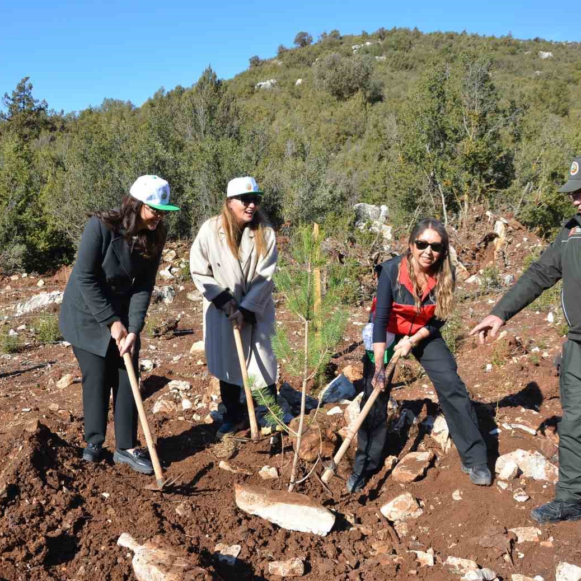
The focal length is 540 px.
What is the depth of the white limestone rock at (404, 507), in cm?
300.2
